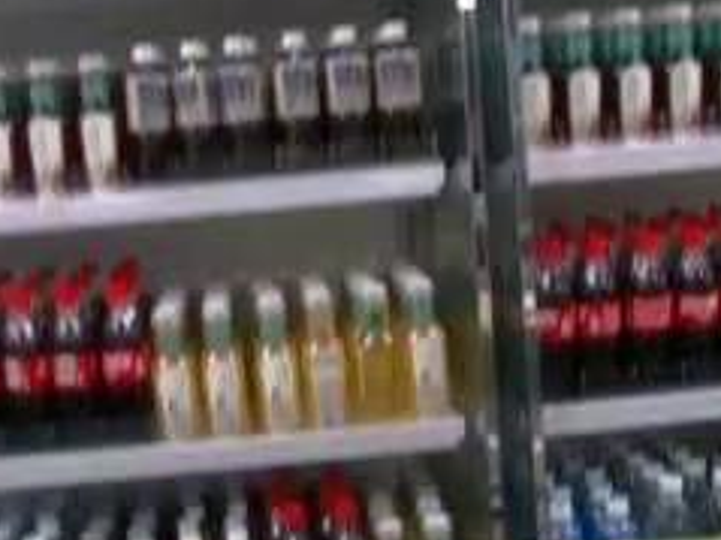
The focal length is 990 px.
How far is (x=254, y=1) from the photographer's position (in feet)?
4.558

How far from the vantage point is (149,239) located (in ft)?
4.612

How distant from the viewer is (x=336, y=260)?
4.674 ft

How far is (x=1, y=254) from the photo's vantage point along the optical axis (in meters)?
1.362

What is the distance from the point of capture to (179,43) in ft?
4.517
